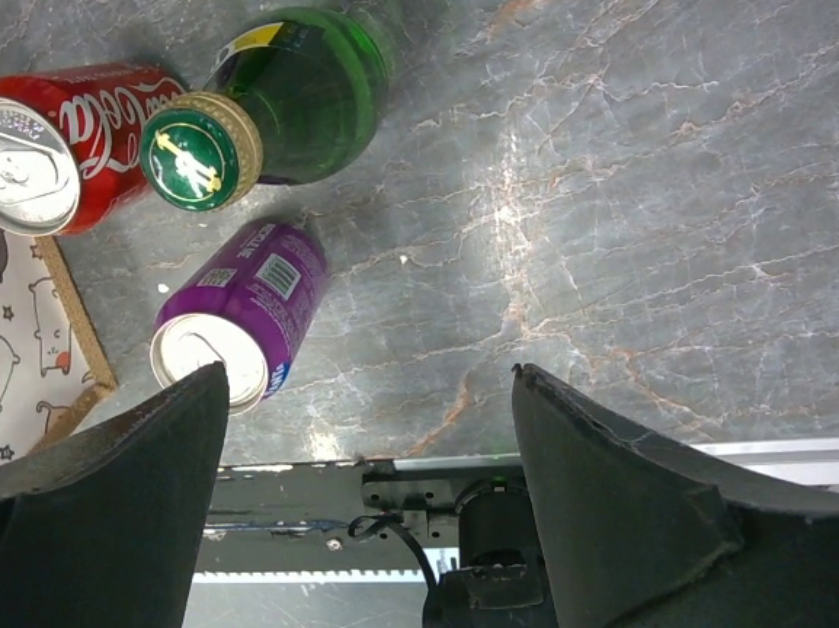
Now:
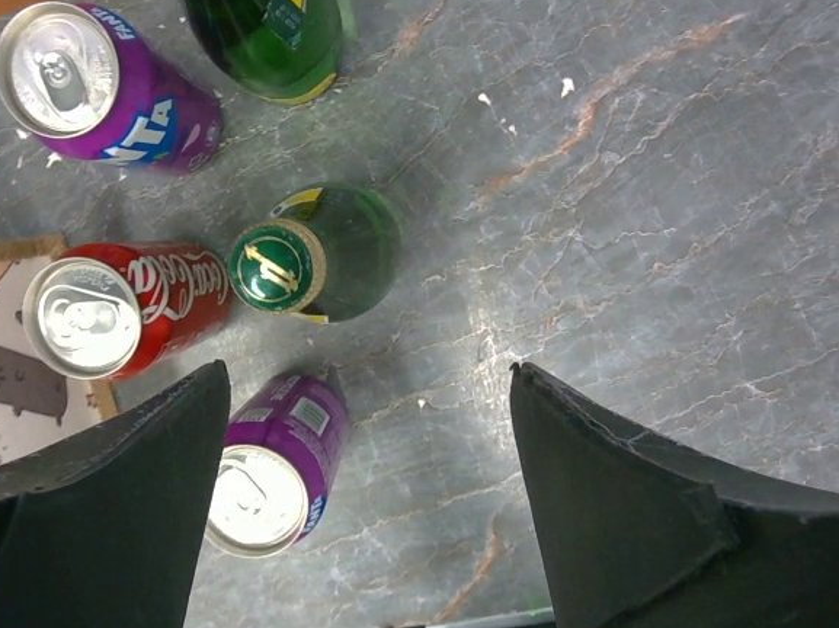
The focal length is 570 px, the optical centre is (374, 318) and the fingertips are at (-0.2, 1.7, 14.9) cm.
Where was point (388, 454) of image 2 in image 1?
[366, 307]
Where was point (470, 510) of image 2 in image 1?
[444, 365]
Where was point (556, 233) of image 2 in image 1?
[574, 78]
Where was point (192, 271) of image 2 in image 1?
[145, 107]
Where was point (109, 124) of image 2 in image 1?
out of view
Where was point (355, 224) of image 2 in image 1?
[312, 85]
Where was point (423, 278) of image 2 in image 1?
[415, 122]
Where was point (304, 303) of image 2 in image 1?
[233, 199]
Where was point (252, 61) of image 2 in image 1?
out of view
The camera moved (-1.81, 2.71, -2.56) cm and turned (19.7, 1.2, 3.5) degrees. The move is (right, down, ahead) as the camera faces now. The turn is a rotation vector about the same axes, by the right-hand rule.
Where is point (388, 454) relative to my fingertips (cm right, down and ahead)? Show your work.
Match in image 1: (366, 307)
Lens distortion: small
Without the rotation = (366, 307) rotated by (-19.7, -1.2, -3.5) degrees = (359, 511)
Disparity in y = 511 − 454 = 57 px
Pixels from centre = 511 − 318 = 193 px
Depth = (focal length × move down − pixels from centre × move ahead) / disparity = (570 × 2.71 − 193 × (-2.56)) / 57 = (1544.7 − (-494.08)) / 57 = 2038.78 / 57 = 35.8 cm
Right of the camera = (x − centre x) × depth / focal length = (388 − 374) × 35.8 / 570 = 0.9 cm
Down from the camera = (y − centre y) × depth / focal length = (454 − 318) × 35.8 / 570 = 8.5 cm
From the fingertips = (right, down, depth) − fingertips = (0.9, 8.5, 35.8) − (-0.2, 1.7, 14.9) = (1.1, 6.8, 20.9) cm
Would the fingertips close on that exact spot? no
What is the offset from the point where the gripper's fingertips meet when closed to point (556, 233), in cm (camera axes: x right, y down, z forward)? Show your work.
Match in image 1: (574, 78)
Lens distortion: small
Without the rotation = (574, 78) rotated by (-19.7, -1.2, -3.5) degrees = (537, 277)
Disparity in y = 277 − 233 = 44 px
Pixels from centre = 277 − 318 = -41 px
Depth = (focal length × move down − pixels from centre × move ahead) / disparity = (570 × 2.71 − (-41) × (-2.56)) / 44 = (1544.7 − 104.96) / 44 = 1439.74 / 44 = 32.7 cm
Right of the camera = (x − centre x) × depth / focal length = (556 − 374) × 32.7 / 570 = 10.4 cm
Down from the camera = (y − centre y) × depth / focal length = (233 − 318) × 32.7 / 570 = -4.9 cm
From the fingertips = (right, down, depth) − fingertips = (10.4, -4.9, 32.7) − (-0.2, 1.7, 14.9) = (10.6, -6.6, 17.8) cm
Would the fingertips close on that exact spot? no
